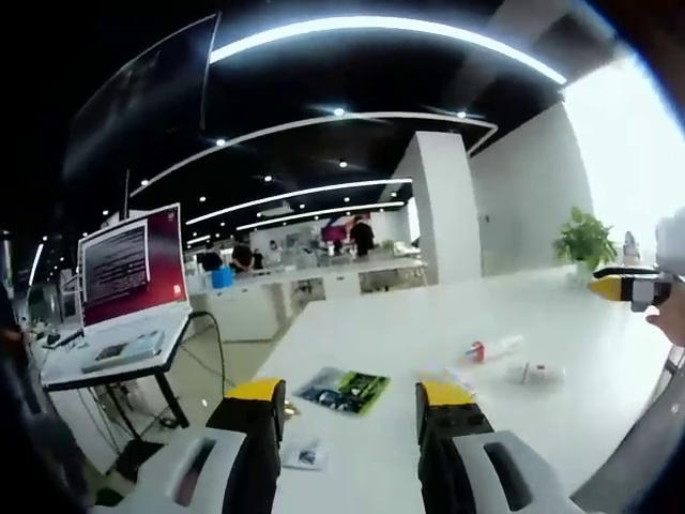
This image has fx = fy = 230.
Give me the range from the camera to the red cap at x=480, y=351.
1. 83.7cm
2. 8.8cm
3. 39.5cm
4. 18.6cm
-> 3
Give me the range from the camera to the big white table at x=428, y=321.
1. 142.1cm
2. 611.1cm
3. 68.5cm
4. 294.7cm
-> 3
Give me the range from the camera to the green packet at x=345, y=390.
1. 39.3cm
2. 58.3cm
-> 1
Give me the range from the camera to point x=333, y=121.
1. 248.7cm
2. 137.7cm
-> 1
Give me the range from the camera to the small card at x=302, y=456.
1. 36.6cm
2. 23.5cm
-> 2
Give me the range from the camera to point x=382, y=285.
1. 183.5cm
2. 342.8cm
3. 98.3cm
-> 2
